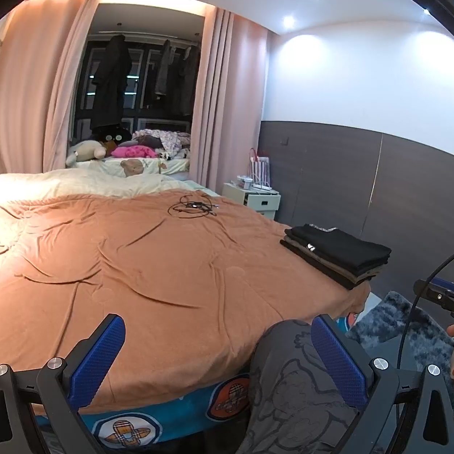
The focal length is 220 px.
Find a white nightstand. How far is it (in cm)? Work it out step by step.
Position in the image: (264, 201)
Endpoints: (223, 185), (278, 207)
Size in the image = sqrt((278 - 223)**2 + (207 - 185)**2) = 59 px
Physical size ~ 52.1 cm
Depth = focal length * physical size / size in the image = 220 * 52.1 / 59 = 194.3 cm
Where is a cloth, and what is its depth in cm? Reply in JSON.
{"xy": [103, 105], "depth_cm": 153.1}
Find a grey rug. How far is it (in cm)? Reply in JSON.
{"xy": [390, 312], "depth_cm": 104.7}
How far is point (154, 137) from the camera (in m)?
1.78
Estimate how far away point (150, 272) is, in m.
0.57
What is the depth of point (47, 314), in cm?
35.6
